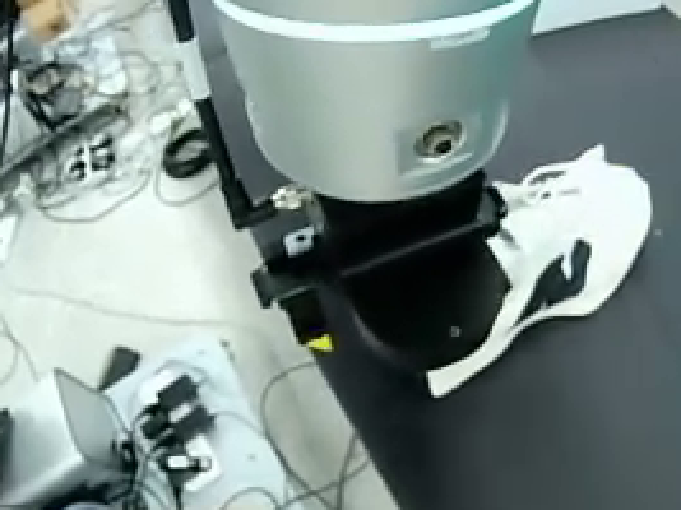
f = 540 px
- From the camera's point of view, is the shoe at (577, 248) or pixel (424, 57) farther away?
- My answer is the shoe at (577, 248).
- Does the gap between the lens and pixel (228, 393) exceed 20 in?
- Yep.
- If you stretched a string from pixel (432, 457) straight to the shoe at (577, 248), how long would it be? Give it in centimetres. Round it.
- About 21 cm apart.
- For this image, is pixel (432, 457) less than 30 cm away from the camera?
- Nope.
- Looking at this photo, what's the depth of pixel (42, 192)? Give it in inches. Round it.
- The camera is 69 in from pixel (42, 192).
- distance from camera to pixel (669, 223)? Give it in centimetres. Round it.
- Depth: 48 cm.
